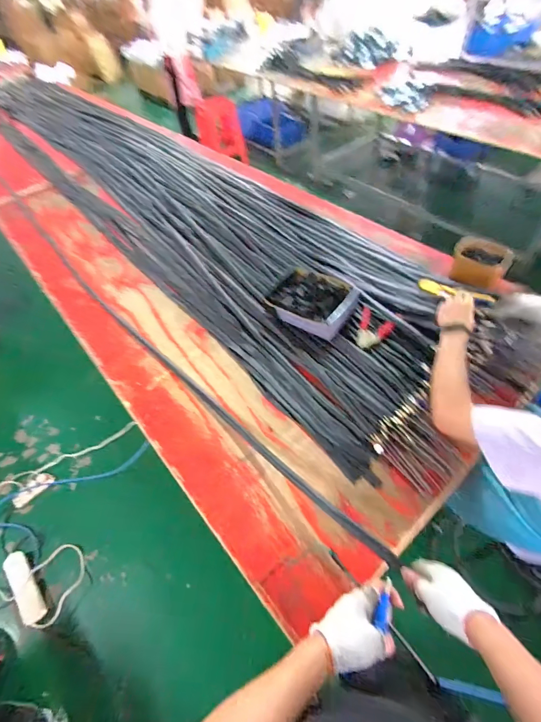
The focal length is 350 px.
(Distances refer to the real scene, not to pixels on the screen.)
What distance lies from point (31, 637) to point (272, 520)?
1200 millimetres

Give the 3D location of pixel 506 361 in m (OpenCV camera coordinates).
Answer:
(0.634, 0.002, 0.939)

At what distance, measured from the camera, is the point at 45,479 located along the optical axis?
168.9 cm

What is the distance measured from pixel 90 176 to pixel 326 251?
1406 millimetres

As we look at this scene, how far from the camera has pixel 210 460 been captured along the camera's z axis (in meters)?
0.897

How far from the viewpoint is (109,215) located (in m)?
1.678

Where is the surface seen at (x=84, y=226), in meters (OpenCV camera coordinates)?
(-0.873, -0.631, 1.643)

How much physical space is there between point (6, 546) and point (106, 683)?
700 millimetres

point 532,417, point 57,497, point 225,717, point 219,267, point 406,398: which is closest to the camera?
point 225,717

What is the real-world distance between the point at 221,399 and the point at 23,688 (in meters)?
1.235

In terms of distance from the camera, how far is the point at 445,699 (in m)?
0.494

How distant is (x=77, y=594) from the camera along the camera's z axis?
1.384 metres

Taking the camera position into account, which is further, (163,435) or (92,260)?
(92,260)

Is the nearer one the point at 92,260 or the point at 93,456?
the point at 92,260

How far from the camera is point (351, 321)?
1.078 m

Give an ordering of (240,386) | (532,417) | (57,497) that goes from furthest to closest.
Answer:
(57,497) > (240,386) > (532,417)

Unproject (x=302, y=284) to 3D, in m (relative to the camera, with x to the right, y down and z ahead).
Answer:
(0.103, -0.249, 1.138)

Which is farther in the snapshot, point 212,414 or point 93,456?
point 93,456

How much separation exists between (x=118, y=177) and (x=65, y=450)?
147.5 cm

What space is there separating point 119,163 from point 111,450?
1.582 metres

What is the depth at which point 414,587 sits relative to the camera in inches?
22.96

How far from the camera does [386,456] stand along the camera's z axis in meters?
0.854

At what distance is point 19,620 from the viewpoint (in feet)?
4.337
